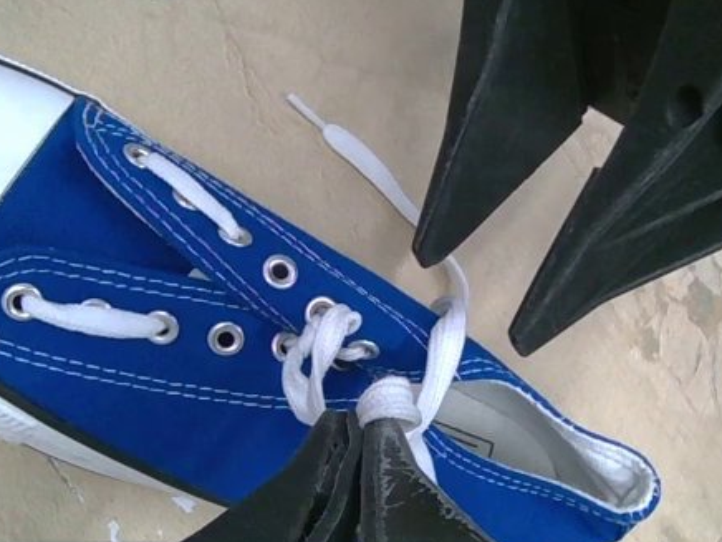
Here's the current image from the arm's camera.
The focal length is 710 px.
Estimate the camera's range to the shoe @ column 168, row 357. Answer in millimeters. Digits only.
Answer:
193
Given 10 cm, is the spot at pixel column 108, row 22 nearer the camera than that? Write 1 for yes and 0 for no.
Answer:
0
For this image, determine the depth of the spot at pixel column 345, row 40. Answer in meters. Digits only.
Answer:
0.293
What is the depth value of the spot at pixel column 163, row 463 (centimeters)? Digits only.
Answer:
19.2
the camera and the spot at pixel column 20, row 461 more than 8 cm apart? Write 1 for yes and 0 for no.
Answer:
1
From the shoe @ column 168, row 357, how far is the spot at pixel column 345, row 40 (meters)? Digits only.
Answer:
0.160
